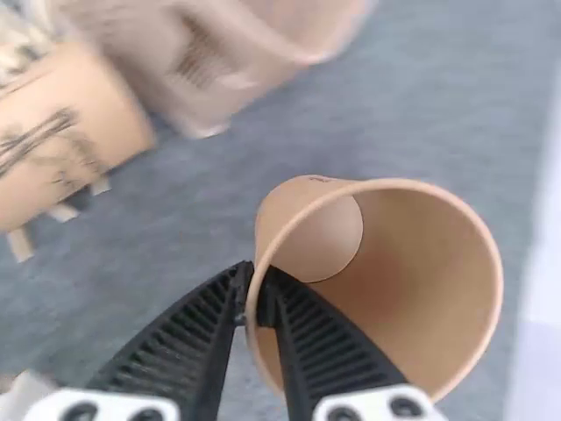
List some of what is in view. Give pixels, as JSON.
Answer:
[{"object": "tan paper cup", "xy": [412, 289]}]

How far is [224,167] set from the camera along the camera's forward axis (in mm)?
308

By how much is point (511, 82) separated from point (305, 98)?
0.897 ft

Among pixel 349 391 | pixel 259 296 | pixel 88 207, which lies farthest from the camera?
pixel 88 207

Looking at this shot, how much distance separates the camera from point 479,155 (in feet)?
1.404

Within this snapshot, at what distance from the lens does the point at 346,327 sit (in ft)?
0.324

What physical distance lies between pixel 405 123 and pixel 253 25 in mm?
273

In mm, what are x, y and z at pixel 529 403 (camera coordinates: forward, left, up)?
(448, -286, -222)

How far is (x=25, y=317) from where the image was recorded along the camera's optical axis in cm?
25.0

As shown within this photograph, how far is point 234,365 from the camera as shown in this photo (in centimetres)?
30.4

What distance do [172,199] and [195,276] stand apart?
0.059 m

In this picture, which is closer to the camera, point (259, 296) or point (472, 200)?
point (259, 296)

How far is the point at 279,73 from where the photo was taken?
0.173 metres

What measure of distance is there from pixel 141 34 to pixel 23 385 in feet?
0.714

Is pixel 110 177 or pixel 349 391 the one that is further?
pixel 110 177

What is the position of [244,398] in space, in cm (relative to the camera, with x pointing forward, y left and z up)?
(30.7, 2.5, -14.7)

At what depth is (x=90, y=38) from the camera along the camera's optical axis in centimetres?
22.1

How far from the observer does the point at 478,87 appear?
43.3 cm
